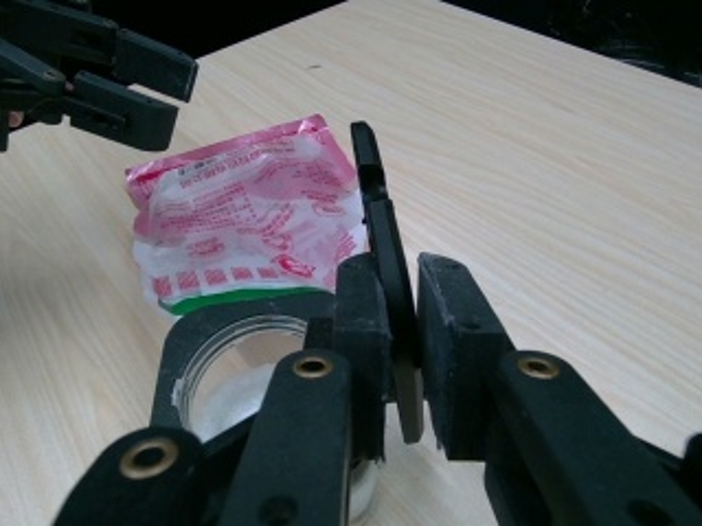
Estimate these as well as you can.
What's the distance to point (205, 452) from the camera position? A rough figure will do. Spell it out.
six centimetres

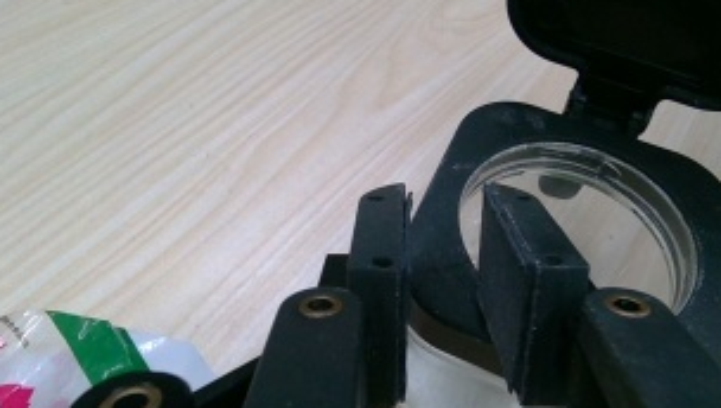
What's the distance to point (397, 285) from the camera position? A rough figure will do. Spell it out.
eight centimetres

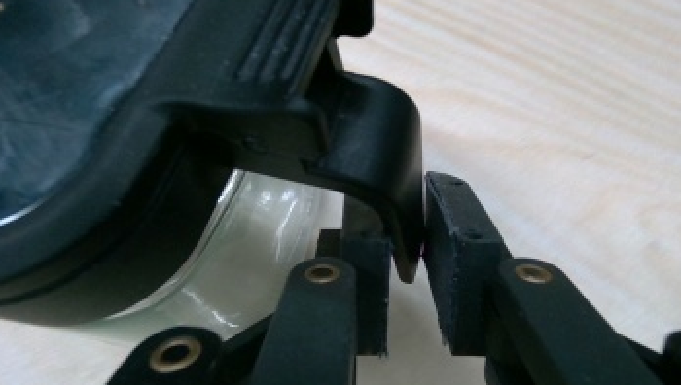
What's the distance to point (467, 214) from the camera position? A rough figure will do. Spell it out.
eight centimetres

